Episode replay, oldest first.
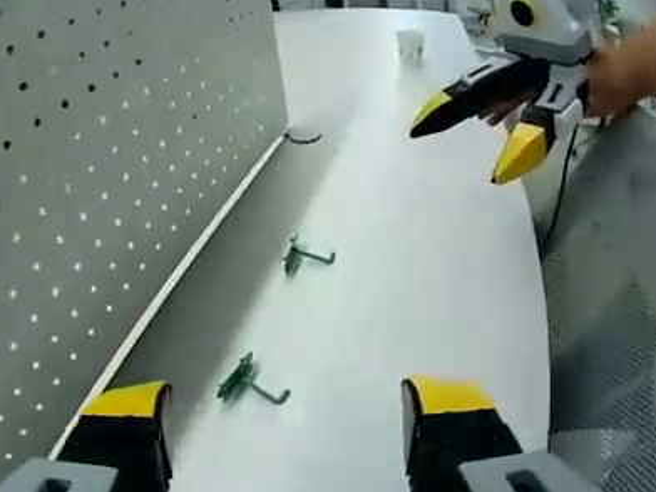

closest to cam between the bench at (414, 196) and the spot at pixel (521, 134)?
The spot at pixel (521, 134).

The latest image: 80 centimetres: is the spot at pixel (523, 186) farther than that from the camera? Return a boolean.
False

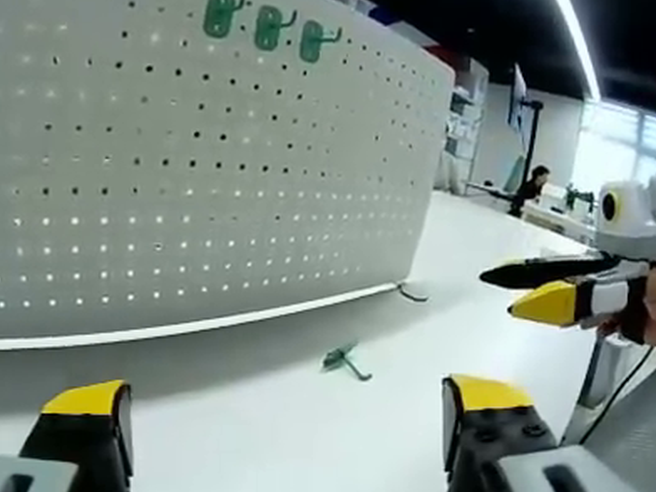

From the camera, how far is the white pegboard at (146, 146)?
25.4 centimetres.

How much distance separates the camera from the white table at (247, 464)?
21.9 centimetres.

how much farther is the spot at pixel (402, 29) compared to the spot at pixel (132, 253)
343.8 centimetres.

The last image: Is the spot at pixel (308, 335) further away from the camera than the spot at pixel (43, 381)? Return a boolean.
True

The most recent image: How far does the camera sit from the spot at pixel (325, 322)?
44.1 centimetres.

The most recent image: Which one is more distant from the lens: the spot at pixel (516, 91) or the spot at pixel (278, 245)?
The spot at pixel (516, 91).

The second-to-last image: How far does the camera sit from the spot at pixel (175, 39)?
25.1 centimetres.

